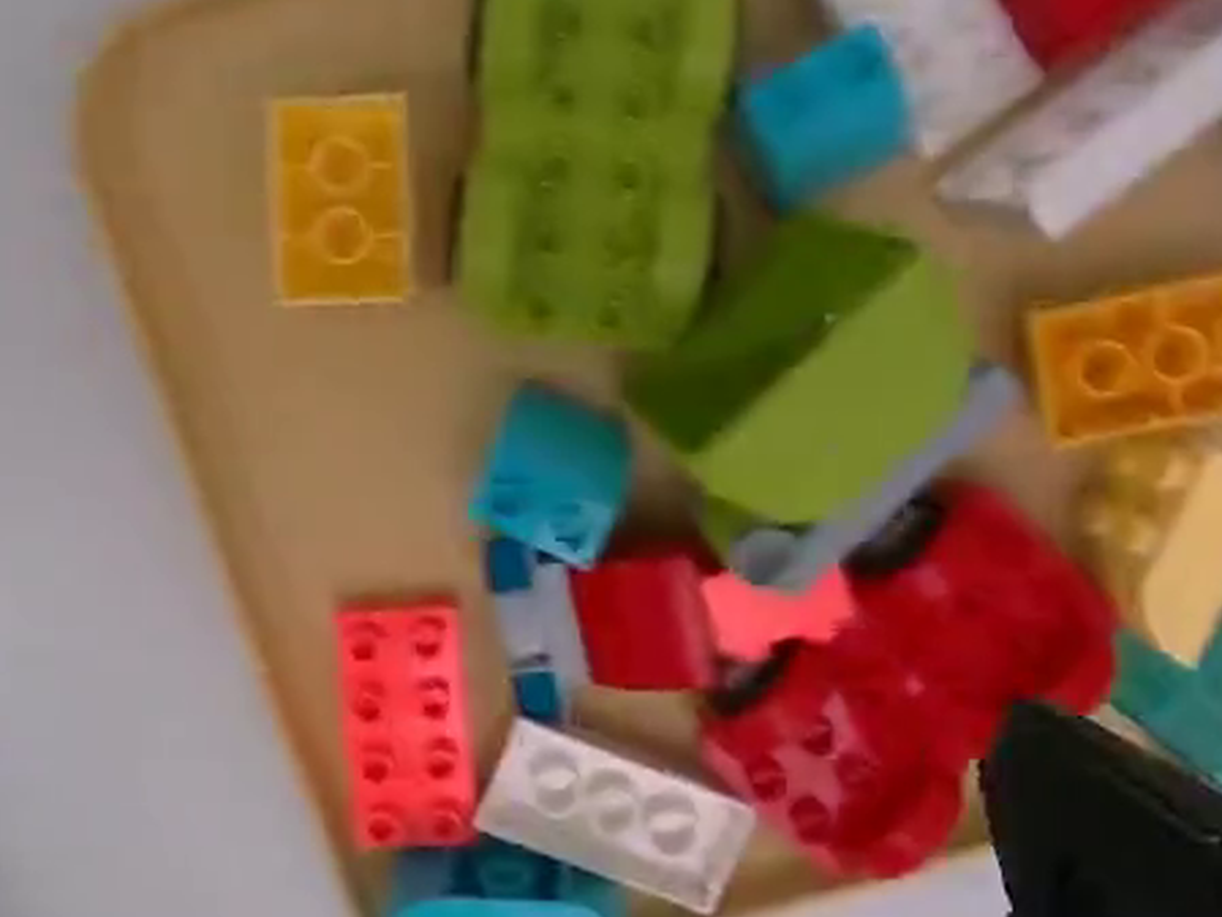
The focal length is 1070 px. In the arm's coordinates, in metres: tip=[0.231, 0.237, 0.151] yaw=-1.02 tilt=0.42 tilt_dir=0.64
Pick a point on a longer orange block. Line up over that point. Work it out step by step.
Longer orange block: pixel (1177, 349)
Going straight down, the gripper lands at: (501, 504)
Gap right in the picture ≈ 0.155 m
Gap up in the picture ≈ 0.035 m
Picture right, in the arm's axes = (cos(yaw), sin(yaw)) = (cos(-1.02), sin(-1.02)) = (0.523, -0.852)
Picture up, in the arm's axes = (-sin(yaw), cos(yaw)) = (0.852, 0.523)
Move = gap right · picture right + gap up · picture up = 0.155 · (0.523, -0.852) + 0.035 · (0.852, 0.523) = (0.111, -0.114) m
New position = tip + move = (0.231, 0.237) + (0.111, -0.114) = (0.342, 0.123) m
Distance to move = √(0.111² + (-0.114)²) = 0.159 m
Already lined up (within 0.02 m)? 0.159 ≥ 0.02, so no
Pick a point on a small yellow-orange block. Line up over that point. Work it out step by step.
Small yellow-orange block: pixel (341, 199)
Going straight down, the gripper lands at: (501, 504)
Gap right in the picture ≈ -0.037 m
Gap up in the picture ≈ 0.071 m
Picture right, in the arm's axes = (cos(yaw), sin(yaw)) = (cos(-1.02), sin(-1.02)) = (0.523, -0.852)
Picture up, in the arm's axes = (-sin(yaw), cos(yaw)) = (0.852, 0.523)
Move = gap right · picture right + gap up · picture up = -0.037 · (0.523, -0.852) + 0.071 · (0.852, 0.523) = (0.041, 0.069) m
New position = tip + move = (0.231, 0.237) + (0.041, 0.069) = (0.272, 0.306) m
Distance to move = √(0.041² + 0.069²) = 0.080 m
Already lined up (within 0.02 m)? 0.080 ≥ 0.02, so no
